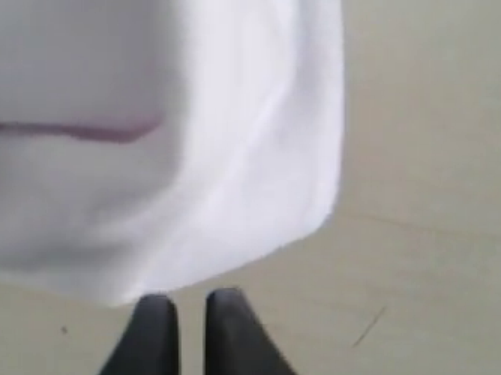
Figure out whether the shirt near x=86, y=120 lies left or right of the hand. Left
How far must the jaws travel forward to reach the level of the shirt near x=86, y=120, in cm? 7.5 cm
